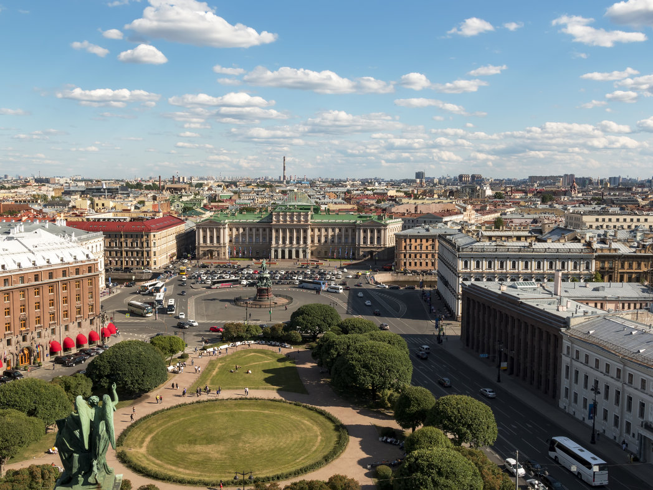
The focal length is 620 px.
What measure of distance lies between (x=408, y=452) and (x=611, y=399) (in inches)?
992

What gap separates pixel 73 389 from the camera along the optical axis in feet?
235

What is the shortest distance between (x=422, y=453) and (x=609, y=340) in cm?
3037

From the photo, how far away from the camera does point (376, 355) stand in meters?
75.9

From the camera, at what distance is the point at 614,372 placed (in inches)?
2633

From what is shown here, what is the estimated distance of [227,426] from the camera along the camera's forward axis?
229 ft

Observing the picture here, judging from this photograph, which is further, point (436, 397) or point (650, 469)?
point (436, 397)

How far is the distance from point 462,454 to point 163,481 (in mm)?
27227

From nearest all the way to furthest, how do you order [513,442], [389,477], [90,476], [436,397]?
1. [90,476]
2. [389,477]
3. [513,442]
4. [436,397]

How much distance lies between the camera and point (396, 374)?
75.2 meters

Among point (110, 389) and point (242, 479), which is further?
point (110, 389)

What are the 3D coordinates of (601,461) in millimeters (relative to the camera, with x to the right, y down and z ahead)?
(25161, 19760, 57099)

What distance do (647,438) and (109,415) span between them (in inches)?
2030

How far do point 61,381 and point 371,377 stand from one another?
3630 cm

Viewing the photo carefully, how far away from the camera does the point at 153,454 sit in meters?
62.7

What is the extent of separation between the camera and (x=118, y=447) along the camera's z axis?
209ft

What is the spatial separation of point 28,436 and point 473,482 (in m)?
41.1

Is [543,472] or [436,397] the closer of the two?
[543,472]

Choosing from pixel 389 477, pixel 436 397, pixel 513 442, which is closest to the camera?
pixel 389 477

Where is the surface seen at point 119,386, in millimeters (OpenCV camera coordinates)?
(-25239, 17255, 76020)

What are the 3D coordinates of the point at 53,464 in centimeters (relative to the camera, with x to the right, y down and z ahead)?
(-2610, 2098, 5955)

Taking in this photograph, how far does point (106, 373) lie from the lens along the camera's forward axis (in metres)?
75.2

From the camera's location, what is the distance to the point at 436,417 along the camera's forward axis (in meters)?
62.3
